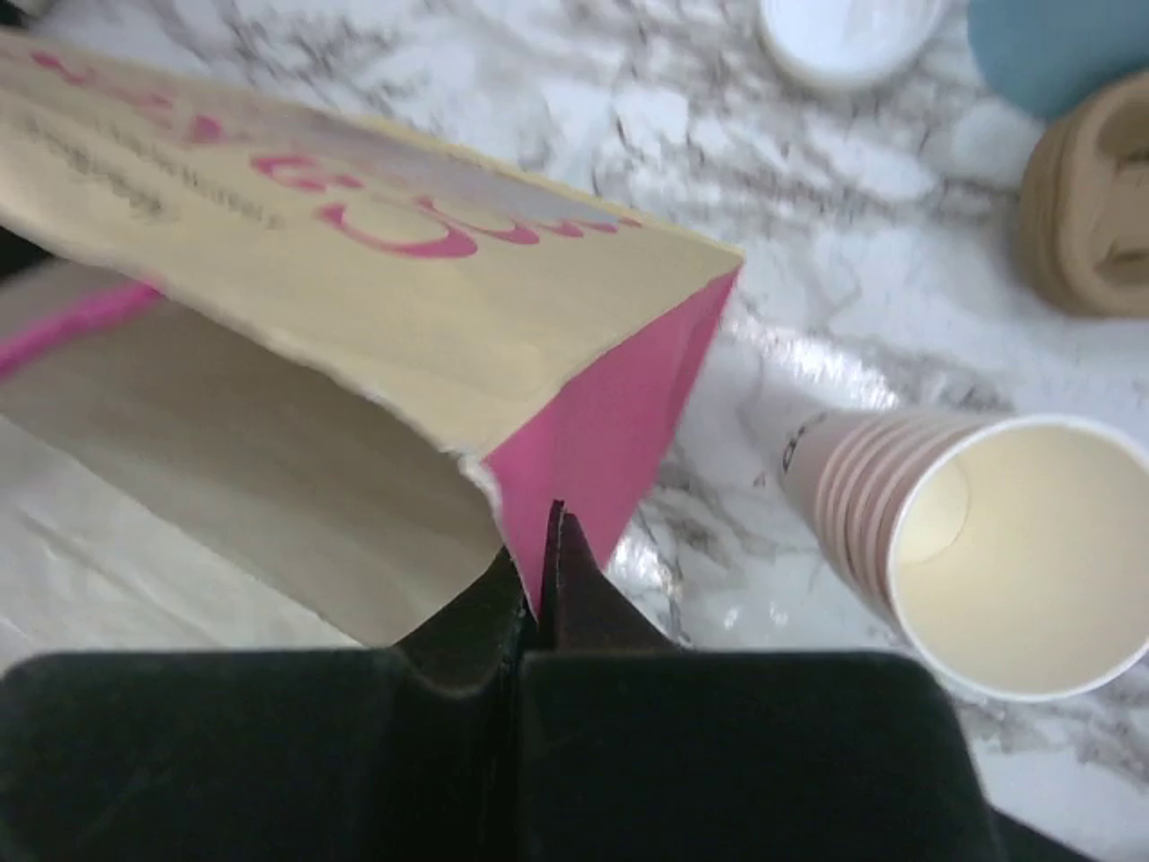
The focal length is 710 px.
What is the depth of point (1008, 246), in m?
0.389
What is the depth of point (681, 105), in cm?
38.3
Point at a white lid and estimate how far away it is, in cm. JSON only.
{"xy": [832, 43], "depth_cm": 35.6}
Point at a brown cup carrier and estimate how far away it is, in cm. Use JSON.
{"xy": [1087, 175], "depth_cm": 30.7}
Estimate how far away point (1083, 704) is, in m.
0.420
